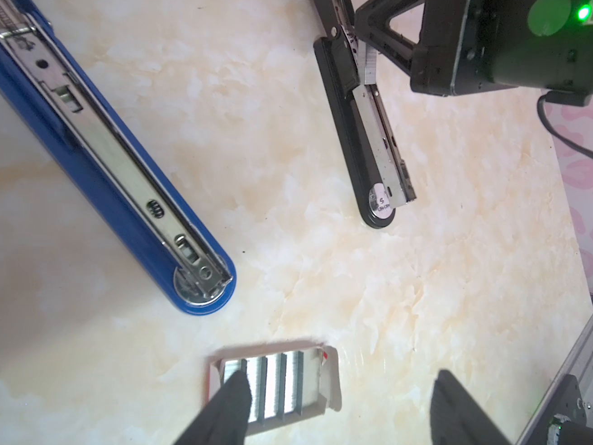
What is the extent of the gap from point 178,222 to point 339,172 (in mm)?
128

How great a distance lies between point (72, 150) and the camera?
160mm

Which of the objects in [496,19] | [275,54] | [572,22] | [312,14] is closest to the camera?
[572,22]

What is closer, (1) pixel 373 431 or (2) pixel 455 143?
(1) pixel 373 431

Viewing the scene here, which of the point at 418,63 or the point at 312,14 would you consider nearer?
the point at 418,63

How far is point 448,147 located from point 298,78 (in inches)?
7.41

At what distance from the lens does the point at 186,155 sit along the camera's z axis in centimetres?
19.2

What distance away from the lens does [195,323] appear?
185 mm

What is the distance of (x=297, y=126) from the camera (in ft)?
0.756

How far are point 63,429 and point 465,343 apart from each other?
12.24 inches

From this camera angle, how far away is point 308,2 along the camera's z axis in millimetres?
248

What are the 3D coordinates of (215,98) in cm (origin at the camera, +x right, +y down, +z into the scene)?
(-5.1, -7.5, 20.4)

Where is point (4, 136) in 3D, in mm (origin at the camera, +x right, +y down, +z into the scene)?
(-130, -37, 158)

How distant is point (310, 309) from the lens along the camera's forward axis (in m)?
0.218

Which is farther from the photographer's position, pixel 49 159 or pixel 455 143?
pixel 455 143

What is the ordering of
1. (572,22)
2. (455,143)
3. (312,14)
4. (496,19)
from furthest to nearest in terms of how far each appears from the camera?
1. (455,143)
2. (312,14)
3. (496,19)
4. (572,22)

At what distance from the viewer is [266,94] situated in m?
0.221

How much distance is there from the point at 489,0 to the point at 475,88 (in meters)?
0.036

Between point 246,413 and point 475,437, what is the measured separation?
6.3 centimetres

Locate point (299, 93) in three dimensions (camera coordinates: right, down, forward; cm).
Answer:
(0.4, -9.3, 23.4)

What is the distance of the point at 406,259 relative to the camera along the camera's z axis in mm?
268

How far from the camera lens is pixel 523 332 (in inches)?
13.76
